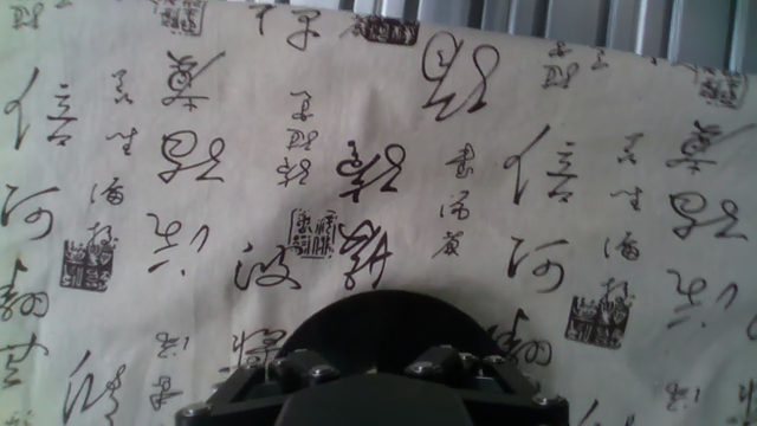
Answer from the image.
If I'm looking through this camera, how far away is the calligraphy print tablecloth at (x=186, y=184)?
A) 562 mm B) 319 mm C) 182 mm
B
